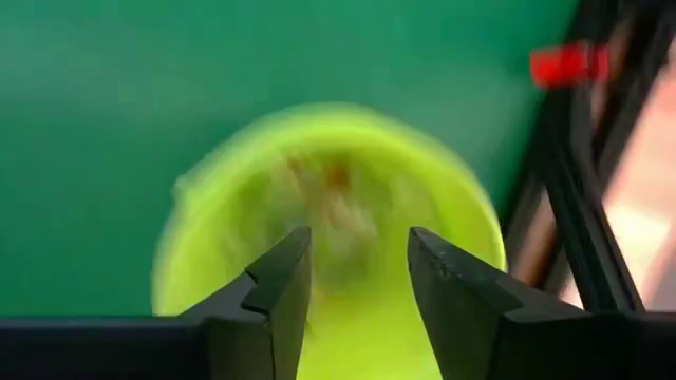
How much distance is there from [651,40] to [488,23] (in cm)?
12.1

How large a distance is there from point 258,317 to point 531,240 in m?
0.275

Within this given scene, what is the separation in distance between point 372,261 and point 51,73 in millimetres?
233

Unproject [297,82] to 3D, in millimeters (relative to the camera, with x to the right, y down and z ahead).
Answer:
(-26, -70, 230)

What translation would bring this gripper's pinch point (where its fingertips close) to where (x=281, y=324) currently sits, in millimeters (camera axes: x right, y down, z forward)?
(-21, 8, -42)

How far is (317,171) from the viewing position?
0.744ft

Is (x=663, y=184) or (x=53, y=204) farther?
(x=663, y=184)

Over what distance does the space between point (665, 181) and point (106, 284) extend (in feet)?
1.467

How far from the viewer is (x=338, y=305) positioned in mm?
231

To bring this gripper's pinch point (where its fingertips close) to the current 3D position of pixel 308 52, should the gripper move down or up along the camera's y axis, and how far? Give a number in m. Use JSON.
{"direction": "up", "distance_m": 0.108}

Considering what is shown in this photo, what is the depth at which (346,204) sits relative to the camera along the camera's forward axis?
232mm

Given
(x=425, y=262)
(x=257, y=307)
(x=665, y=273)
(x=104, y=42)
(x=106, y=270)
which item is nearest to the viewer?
(x=257, y=307)

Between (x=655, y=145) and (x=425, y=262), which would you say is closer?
(x=425, y=262)

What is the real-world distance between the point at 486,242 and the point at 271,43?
0.174 metres

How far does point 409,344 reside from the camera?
0.191 m

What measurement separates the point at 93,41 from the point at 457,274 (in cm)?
24.3

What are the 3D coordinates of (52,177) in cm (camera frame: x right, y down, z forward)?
(-18.3, -0.7, 21.9)

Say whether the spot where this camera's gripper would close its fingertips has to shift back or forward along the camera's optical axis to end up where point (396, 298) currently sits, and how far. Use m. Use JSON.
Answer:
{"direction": "forward", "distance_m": 0.107}

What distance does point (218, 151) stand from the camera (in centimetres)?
23.2

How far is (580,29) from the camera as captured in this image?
245mm

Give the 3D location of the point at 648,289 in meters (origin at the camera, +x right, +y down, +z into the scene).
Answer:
(0.286, 0.093, 0.312)

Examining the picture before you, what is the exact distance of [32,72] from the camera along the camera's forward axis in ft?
0.670

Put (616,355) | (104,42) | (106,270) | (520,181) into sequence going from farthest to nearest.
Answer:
(520,181), (106,270), (104,42), (616,355)

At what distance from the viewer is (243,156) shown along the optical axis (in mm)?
136

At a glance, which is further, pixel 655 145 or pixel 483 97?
pixel 655 145

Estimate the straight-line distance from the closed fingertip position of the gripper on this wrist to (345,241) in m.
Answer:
0.129

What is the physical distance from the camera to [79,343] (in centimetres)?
3.4
